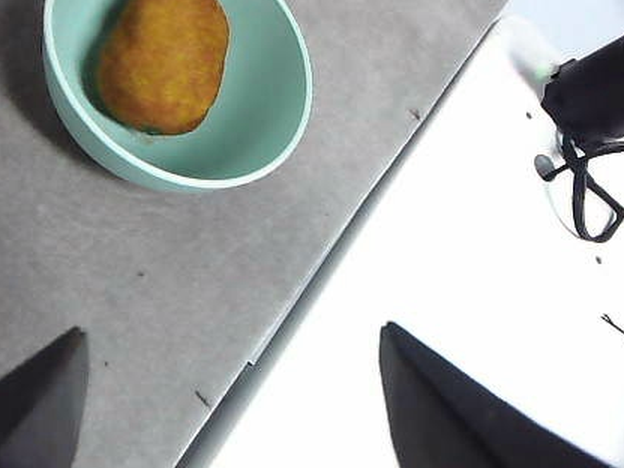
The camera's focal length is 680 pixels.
The left-right offset of the golden fruit with respect to the end effector is 3 cm left.
Measured from the fingertips in the gripper frame, the teal bowl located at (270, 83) lies 2 cm right, 0 cm up and 21 cm forward.
Relative to the camera, the golden fruit sits at a depth of 29 cm.
The up/down offset of the golden fruit from the tool axis, in the tool frame, is 2 cm up.
